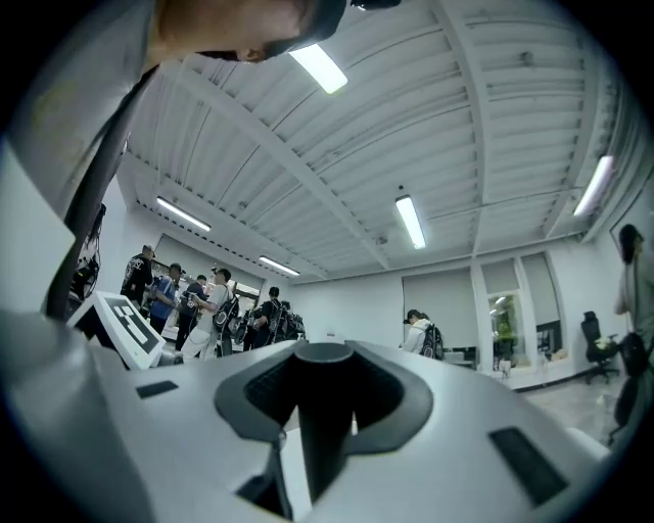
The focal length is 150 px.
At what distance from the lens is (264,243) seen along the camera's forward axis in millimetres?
3338

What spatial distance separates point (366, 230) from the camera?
2.680m

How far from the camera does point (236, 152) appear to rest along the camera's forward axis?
4.913ft

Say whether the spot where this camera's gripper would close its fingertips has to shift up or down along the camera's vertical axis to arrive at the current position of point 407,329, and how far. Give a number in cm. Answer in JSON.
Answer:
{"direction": "down", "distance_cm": 136.2}

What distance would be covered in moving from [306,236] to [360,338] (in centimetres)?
269.9

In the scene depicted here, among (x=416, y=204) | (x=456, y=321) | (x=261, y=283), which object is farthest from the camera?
(x=261, y=283)

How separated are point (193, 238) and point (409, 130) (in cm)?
515.0

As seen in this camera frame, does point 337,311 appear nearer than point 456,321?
No

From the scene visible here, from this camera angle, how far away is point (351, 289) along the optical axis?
4.222m

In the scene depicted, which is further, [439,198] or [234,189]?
[234,189]

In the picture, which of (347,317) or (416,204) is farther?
(347,317)

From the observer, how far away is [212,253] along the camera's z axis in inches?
152.84

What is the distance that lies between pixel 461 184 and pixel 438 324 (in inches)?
103.51

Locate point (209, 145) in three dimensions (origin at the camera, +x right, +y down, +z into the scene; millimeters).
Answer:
(-1457, -1469, 1358)

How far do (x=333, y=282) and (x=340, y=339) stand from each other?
1.672m

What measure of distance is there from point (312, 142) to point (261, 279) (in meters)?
4.593

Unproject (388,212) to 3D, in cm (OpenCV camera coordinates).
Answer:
(93.6, -78.4, 222.1)

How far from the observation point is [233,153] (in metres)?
1.507

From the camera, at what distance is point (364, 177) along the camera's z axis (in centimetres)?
173.0

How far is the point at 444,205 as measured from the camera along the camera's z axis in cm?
187.7

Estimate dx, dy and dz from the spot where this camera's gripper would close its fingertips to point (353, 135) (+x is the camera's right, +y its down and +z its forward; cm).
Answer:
(26.0, -134.3, 117.2)

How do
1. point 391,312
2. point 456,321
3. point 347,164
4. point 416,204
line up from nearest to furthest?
point 347,164, point 416,204, point 456,321, point 391,312

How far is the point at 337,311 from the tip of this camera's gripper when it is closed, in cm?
427.0

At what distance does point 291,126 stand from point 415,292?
12.179 feet

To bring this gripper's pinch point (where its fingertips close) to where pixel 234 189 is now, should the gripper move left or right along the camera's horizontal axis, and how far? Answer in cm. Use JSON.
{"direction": "left", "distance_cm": 143.7}

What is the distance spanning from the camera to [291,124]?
1.212 metres

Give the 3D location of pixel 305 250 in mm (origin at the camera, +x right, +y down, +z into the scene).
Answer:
(-541, -316, 3646)
